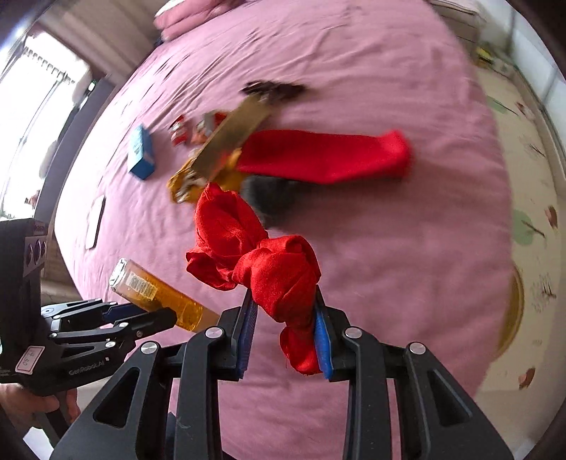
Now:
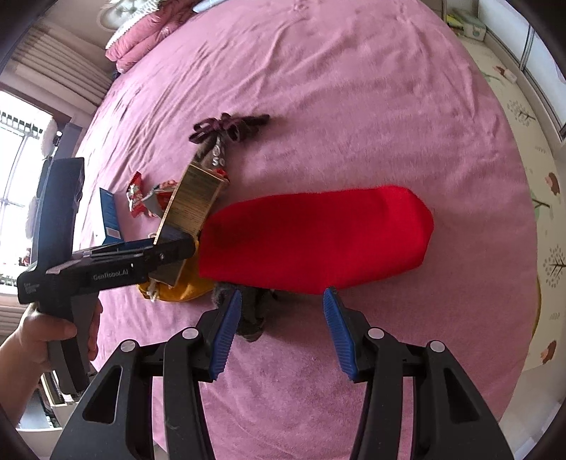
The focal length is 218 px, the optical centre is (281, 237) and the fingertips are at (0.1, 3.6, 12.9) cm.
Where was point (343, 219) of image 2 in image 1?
[350, 147]
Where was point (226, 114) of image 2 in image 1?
[273, 80]
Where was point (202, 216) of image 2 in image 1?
[246, 135]
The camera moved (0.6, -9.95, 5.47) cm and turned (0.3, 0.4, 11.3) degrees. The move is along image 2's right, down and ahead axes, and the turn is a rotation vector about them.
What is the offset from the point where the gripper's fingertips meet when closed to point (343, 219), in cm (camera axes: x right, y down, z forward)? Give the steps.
Match in image 1: (350, 147)
Lens distortion: too large to triangulate
Estimated depth ~ 17.0 cm
Right of the camera ~ 5.0 cm
Down from the camera ~ -1.5 cm
Offset = (right, down, depth) - fingertips = (5.0, -1.5, 17.0) - (0.1, 3.6, 12.9) = (4.9, -5.1, 4.1) cm
Between the fingers? no
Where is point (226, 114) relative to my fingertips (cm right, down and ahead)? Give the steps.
Match in image 1: (273, 80)
Lens distortion: too large to triangulate
Estimated depth ~ 26.7 cm
Right of the camera ~ -7.8 cm
Down from the camera ~ -17.6 cm
Offset = (right, down, depth) - fingertips = (-7.8, -17.6, 26.7) - (0.1, 3.6, 12.9) = (-7.9, -21.2, 13.8) cm
Between the fingers? no
